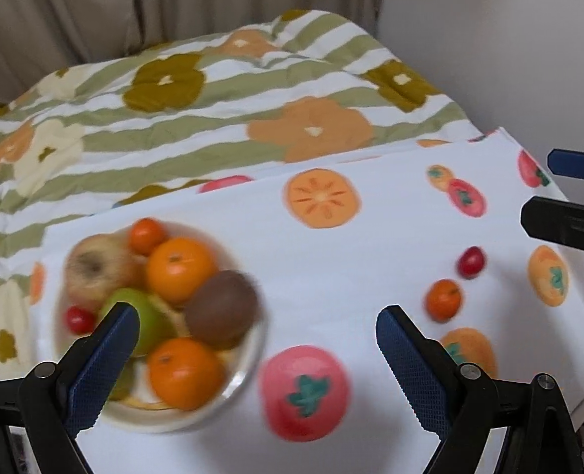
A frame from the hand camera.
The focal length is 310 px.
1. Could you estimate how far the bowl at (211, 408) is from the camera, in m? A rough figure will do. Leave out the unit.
0.19
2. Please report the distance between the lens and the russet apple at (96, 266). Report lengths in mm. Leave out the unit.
215
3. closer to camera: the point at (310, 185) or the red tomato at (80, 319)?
red tomato at (80, 319)
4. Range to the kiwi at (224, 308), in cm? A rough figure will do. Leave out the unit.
21
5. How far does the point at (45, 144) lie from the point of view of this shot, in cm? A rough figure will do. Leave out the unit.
63
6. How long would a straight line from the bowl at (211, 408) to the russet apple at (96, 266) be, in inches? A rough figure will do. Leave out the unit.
6
